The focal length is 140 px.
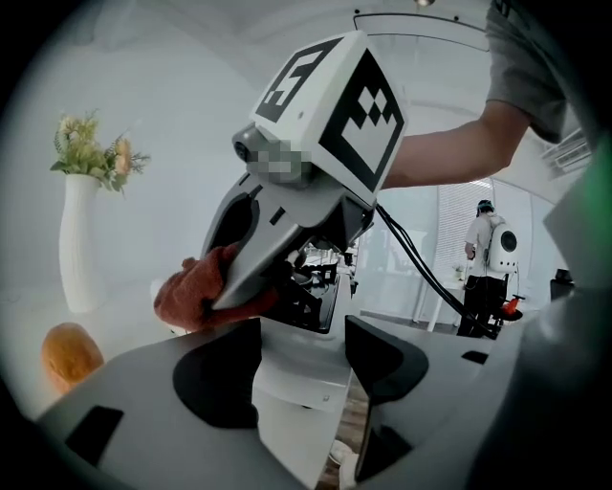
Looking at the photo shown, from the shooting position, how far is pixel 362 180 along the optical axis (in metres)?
0.078

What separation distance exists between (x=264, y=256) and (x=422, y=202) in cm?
235.3

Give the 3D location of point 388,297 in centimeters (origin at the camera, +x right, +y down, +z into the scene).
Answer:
(120.2, 70.4, 186.1)

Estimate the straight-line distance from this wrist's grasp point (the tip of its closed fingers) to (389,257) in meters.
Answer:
2.100

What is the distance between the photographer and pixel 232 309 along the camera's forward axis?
0.379ft

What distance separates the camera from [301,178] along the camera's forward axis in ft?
0.278

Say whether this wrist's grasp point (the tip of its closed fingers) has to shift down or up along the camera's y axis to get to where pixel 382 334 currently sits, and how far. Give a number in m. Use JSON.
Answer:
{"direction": "up", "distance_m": 0.018}

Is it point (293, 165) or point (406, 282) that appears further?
point (406, 282)

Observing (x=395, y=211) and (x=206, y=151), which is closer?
(x=206, y=151)

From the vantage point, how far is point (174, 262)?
724mm

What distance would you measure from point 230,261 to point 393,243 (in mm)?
2150

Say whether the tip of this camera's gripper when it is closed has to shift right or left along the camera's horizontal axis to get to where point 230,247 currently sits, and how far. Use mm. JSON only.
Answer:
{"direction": "left", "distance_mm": 69}

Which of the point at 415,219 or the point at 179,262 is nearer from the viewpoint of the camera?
the point at 179,262

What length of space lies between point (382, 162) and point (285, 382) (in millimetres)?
143

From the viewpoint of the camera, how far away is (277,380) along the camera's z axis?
63 mm

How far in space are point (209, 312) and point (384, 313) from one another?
2.368 meters

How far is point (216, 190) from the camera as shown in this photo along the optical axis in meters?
0.924

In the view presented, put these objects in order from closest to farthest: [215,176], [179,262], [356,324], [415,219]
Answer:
[356,324]
[179,262]
[215,176]
[415,219]

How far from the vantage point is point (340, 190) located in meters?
0.077

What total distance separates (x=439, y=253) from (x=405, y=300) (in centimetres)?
82.2

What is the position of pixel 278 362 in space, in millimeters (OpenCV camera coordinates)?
(-14, 62, 66)

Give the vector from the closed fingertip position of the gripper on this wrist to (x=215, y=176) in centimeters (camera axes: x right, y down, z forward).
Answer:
(-65.9, -57.6, 77.8)

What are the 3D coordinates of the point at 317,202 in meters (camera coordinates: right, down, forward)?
(0.008, -0.028, 0.084)

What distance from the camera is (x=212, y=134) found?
770 millimetres

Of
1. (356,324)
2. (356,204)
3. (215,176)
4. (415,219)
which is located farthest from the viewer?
(415,219)

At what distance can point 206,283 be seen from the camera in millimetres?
97

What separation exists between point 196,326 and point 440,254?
2.448 m
